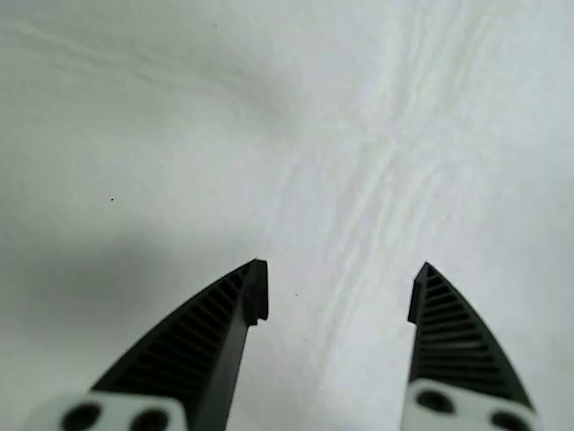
[request] Which has the larger depth value, the point at <393, 144> or the point at <501, 362>?
[reply] The point at <393, 144>
[request] camera to the point at <269, 169> distance pls
[reply] 17.6 cm
[request] please estimate depth for the point at <86, 326>
[reply] 20.7 cm
[request] Farther one, the point at <559, 354> or the point at <82, 101>?
[reply] The point at <559, 354>
[request] Please report the distance between the lens and the point at <180, 45>.
[reply] 15.8 cm
[request] Please estimate how far the point at <501, 362> lies from the point at <82, 101>.
[reply] 17.0 cm
